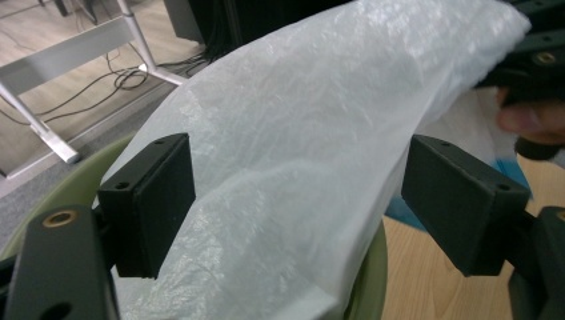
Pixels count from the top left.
1. Does pixel (112, 132) sit beyond the 3 m mark from the camera?
No
2. Does pixel (164, 34) sit beyond the 2 m mark from the camera?
Yes
3. Does pixel (115, 19) sit beyond the 2.2 m mark from the camera?
No
4. Does pixel (29, 71) sit beyond the 3 m mark from the camera?
No
5. Does pixel (555, 183) sit beyond the 0.7 m mark from the camera?
No
